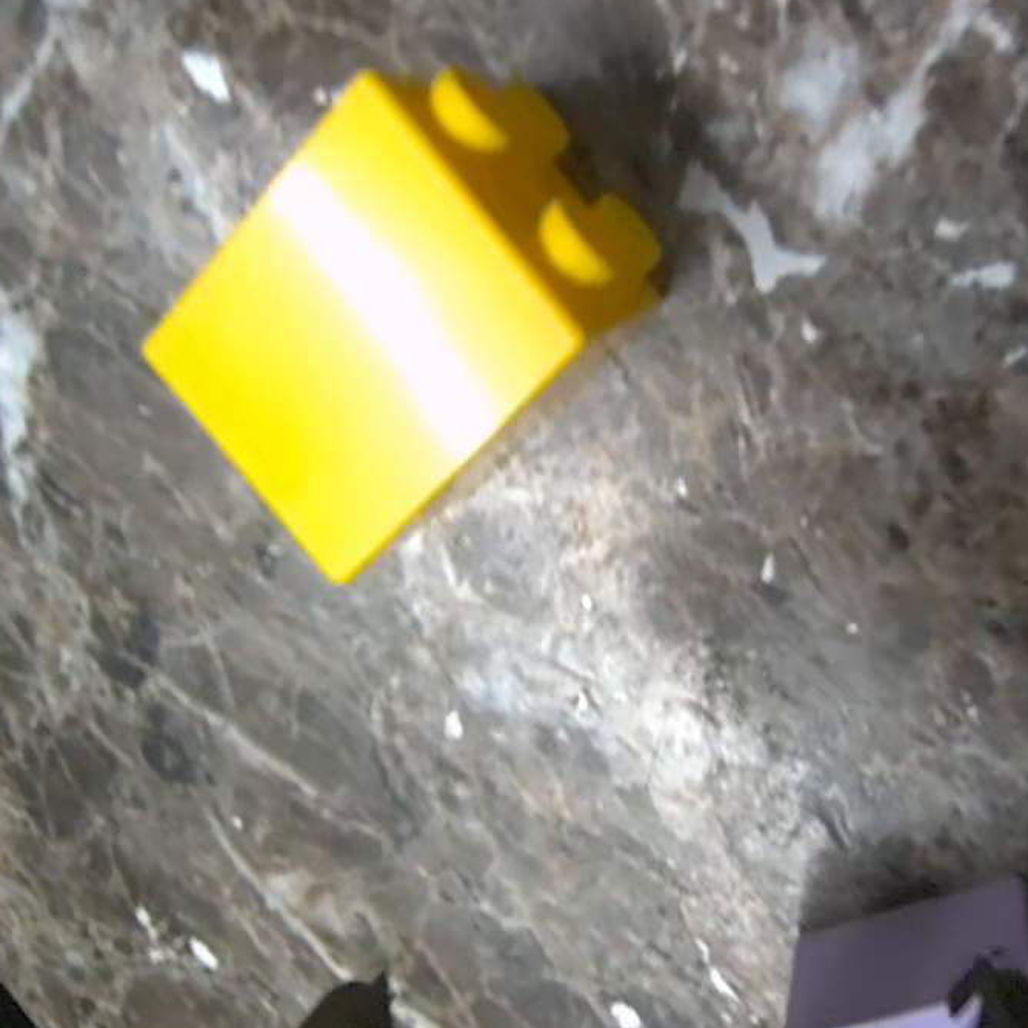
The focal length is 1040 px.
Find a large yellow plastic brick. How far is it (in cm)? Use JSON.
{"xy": [416, 276], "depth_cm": 10.0}
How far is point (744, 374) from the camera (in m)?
0.127
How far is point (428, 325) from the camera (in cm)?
10.1
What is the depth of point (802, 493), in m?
0.129
